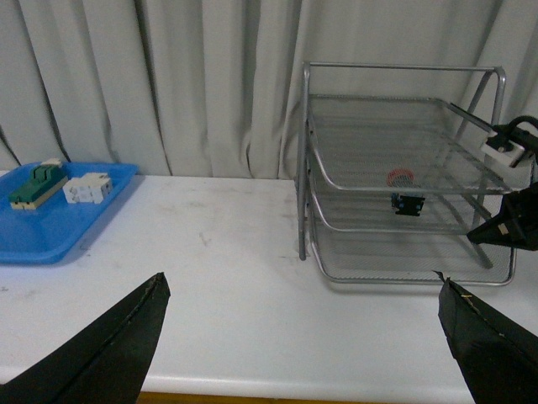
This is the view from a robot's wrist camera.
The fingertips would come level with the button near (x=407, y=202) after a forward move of 360mm.
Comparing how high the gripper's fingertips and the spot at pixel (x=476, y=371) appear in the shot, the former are higher.
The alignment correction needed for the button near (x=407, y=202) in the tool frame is 199mm right and 176mm down.
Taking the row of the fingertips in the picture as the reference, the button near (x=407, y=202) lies above it.
